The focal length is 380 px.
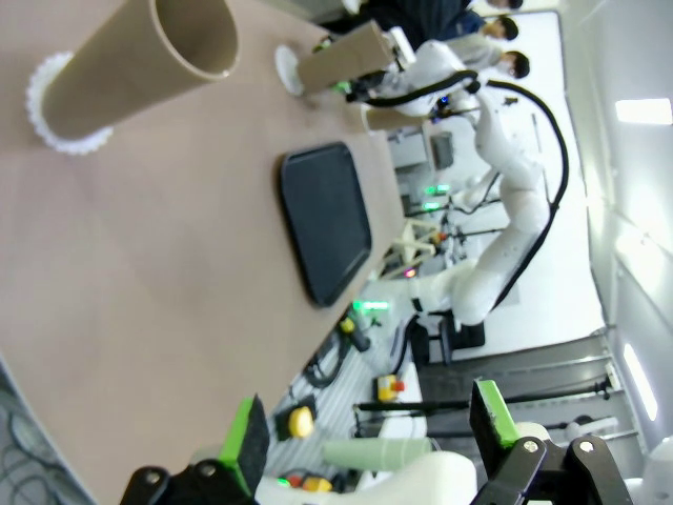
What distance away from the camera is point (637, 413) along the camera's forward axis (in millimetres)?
2928

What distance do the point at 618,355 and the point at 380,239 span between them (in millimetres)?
4327

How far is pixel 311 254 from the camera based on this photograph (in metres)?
0.638

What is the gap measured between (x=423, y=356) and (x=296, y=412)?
95.82 inches

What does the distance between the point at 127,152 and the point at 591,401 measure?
4.362 m

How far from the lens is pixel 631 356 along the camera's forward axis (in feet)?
10.815

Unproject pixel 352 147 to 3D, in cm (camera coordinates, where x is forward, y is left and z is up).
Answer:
(88.9, -4.0, 26.4)

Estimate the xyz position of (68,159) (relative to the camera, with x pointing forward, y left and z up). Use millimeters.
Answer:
(258, 223, 83)

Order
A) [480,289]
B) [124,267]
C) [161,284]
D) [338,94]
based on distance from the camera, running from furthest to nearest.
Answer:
[480,289], [338,94], [161,284], [124,267]

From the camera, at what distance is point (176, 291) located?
36.4cm

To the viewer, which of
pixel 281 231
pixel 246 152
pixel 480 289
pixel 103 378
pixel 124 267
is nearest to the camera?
pixel 103 378

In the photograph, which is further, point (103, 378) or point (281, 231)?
point (281, 231)

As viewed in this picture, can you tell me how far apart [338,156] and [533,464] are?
761 mm

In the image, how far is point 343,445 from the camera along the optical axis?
0.860m

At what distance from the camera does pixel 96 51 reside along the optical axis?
0.612 feet

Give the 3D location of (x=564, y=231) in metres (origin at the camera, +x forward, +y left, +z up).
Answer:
(3.465, -2.347, 0.273)

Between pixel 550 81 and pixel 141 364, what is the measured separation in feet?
13.999

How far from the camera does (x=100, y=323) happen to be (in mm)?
278

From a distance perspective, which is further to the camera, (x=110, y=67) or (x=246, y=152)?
(x=246, y=152)

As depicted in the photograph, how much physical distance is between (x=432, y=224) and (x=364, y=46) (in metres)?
2.005

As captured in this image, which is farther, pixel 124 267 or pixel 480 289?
pixel 480 289

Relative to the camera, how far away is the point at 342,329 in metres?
1.047

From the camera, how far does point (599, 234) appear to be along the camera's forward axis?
12.573 feet
